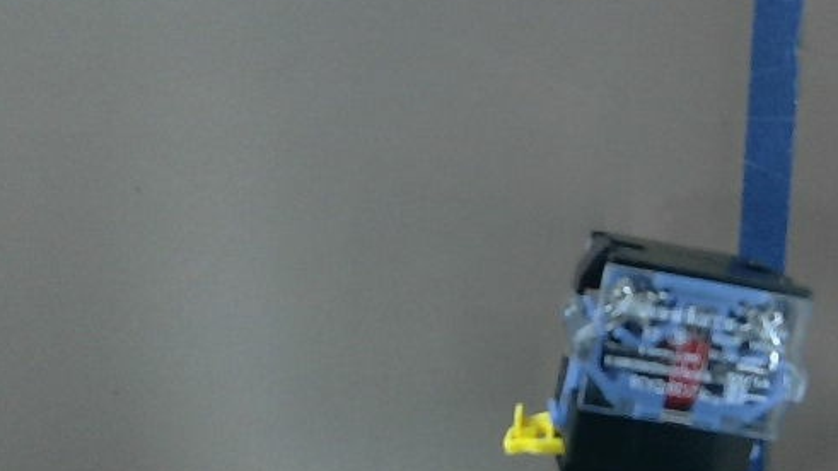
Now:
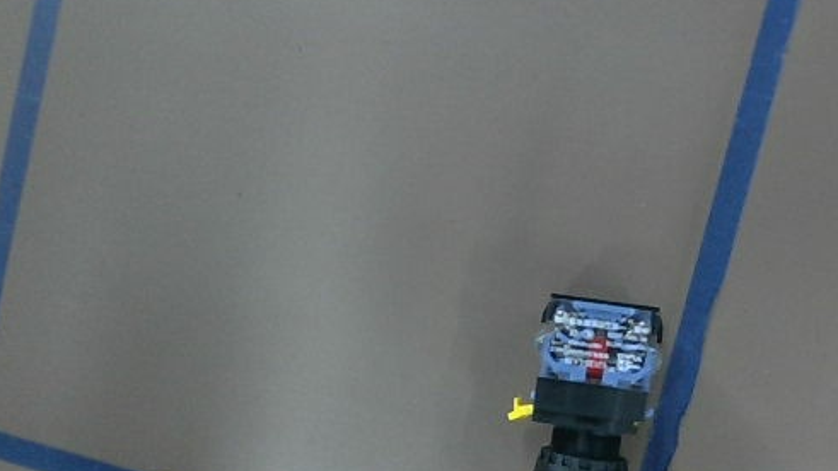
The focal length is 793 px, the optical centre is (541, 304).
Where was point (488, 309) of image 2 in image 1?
out of view
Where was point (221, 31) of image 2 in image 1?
[32, 164]
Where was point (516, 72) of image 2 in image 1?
[423, 144]
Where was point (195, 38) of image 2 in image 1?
[4, 179]
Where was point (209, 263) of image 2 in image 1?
[92, 466]
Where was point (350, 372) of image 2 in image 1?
out of view
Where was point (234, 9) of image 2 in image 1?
[42, 131]
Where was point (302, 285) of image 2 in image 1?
out of view
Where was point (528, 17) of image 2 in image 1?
[424, 63]
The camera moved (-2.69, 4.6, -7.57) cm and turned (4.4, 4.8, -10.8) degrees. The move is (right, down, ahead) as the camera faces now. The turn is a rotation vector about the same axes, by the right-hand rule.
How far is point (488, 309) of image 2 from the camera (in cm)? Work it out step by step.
Match in image 1: out of view, so can't triangulate
Estimated depth ~ 25.6 cm
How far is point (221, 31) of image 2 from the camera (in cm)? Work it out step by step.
Match in image 1: (32, 164)
Lens distortion: small
Without the rotation = (32, 164) rotated by (-4.4, -4.8, 10.8) degrees = (-26, 117)
Parallax in x = -26 - 221 = -247 px
Pixels from centre = -26 - 541 = -567 px
Depth = (focal length * move right - pixels from centre * move ahead) / parallax = (793 * (-2.69) - (-567) * (-7.57)) / (-247) = (-2133.17 - 4292.19) / (-247) = -6425.36 / (-247) = 26.0 cm
